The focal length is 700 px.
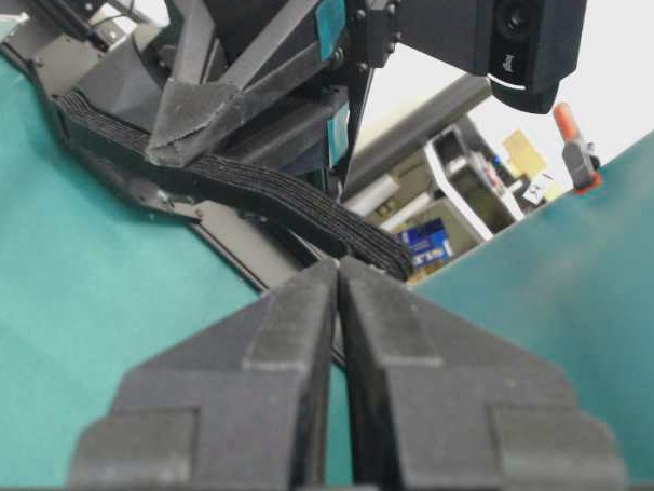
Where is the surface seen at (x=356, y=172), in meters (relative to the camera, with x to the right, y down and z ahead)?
(0.102, -0.253, 2.433)

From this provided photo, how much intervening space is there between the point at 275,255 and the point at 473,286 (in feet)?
0.75

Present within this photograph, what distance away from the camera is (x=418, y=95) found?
2383mm

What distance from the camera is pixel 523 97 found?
282mm

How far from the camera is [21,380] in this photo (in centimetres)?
40.5

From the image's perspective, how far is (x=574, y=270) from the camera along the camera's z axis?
700mm

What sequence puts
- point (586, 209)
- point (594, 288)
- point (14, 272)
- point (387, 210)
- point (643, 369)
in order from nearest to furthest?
point (14, 272) < point (643, 369) < point (594, 288) < point (586, 209) < point (387, 210)

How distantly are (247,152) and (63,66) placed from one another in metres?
0.48

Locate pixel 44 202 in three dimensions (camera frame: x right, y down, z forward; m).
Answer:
(-0.208, -0.032, 0.518)

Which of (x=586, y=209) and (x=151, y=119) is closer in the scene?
(x=151, y=119)

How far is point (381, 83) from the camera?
7.838ft

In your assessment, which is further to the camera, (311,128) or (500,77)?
(500,77)

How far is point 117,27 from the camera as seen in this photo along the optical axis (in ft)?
2.46

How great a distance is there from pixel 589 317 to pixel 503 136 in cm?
228.5

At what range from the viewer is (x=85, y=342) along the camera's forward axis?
0.47 meters

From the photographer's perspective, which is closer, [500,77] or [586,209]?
[500,77]

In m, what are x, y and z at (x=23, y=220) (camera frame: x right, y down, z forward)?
(-0.210, -0.017, 0.487)

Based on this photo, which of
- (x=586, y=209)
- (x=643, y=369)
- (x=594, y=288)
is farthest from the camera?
(x=586, y=209)

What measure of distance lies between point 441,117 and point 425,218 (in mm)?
399

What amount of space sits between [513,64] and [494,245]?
587mm

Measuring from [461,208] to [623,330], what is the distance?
1.66 m

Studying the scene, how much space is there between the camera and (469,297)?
2.594ft

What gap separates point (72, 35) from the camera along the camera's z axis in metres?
0.69
